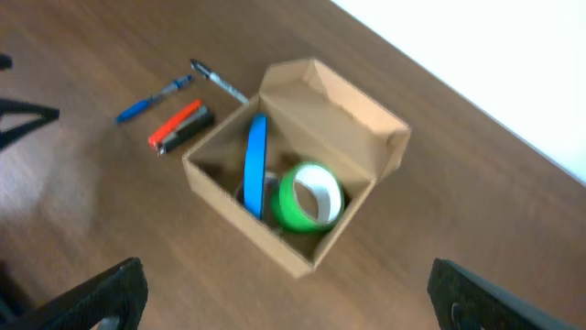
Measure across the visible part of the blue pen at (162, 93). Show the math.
Real size ≈ 13.9 cm
Opposite edges: (116, 121), (191, 76)
Size in pixels = sqrt((191 - 116)^2 + (121 - 76)^2) = 87 px
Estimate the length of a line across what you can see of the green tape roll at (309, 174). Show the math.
Real size ≈ 9.8 cm
Opposite edges: (283, 226), (333, 176)
Size in pixels = sqrt((333 - 283)^2 + (226 - 176)^2) = 71 px
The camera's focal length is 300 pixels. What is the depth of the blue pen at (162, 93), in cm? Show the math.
Distance from the camera = focal length * real size / size in pixels = 300 * 13.9 / 87 = 47.9 cm
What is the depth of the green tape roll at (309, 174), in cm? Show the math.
Distance from the camera = focal length * real size / size in pixels = 300 * 9.8 / 71 = 41.4 cm
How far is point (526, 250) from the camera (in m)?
0.477
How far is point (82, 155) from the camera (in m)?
0.421
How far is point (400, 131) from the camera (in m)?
0.457
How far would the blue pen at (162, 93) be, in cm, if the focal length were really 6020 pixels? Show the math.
Distance from the camera = focal length * real size / size in pixels = 6020 * 13.9 / 87 = 961.8 cm
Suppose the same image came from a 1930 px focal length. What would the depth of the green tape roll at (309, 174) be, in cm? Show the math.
Distance from the camera = focal length * real size / size in pixels = 1930 * 9.8 / 71 = 266.4 cm
